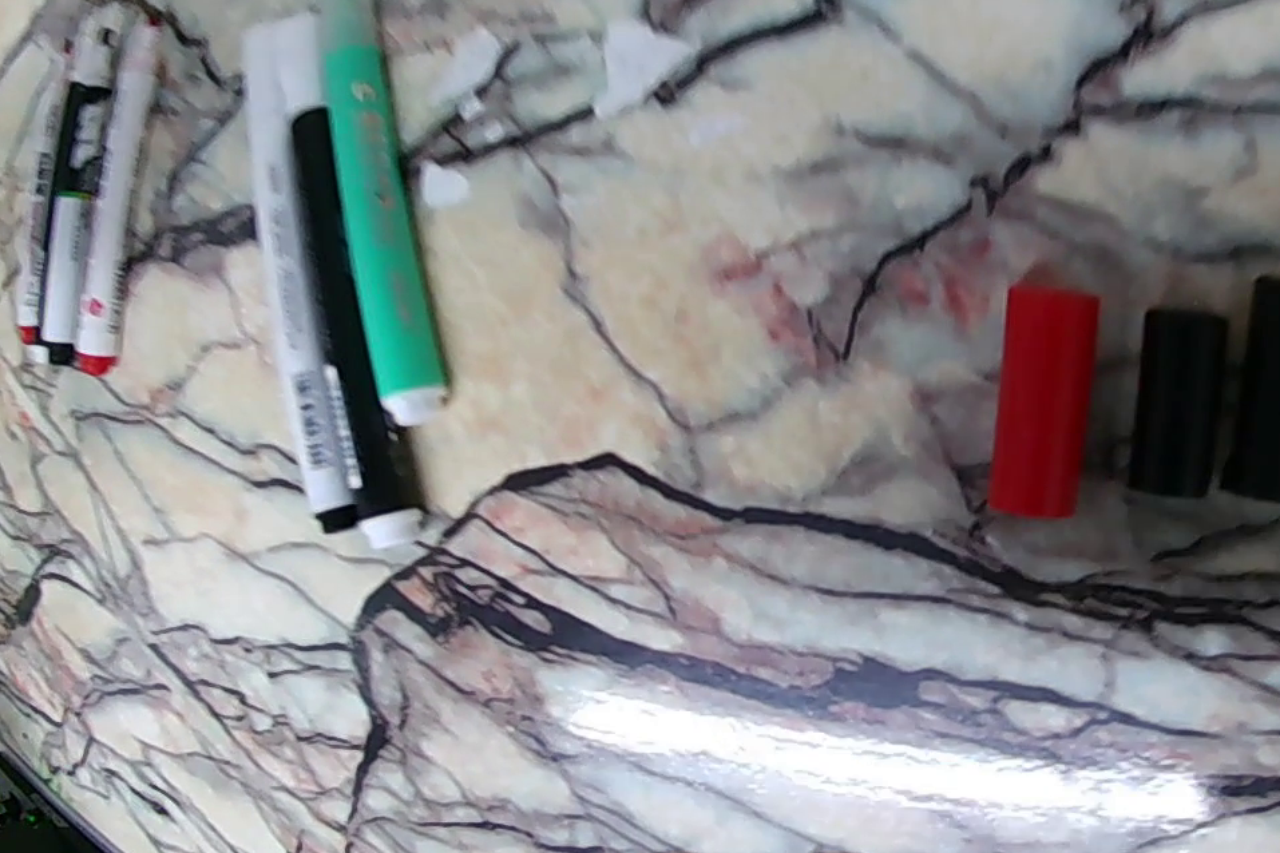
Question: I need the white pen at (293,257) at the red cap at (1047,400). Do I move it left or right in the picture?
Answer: Right.

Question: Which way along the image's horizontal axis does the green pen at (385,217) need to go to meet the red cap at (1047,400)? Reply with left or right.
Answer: Right.

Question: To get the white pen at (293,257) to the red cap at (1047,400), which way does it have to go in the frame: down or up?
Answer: Down.

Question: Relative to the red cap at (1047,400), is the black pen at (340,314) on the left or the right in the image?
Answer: Left.

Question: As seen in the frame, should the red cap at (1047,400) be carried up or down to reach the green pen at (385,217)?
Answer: Up.

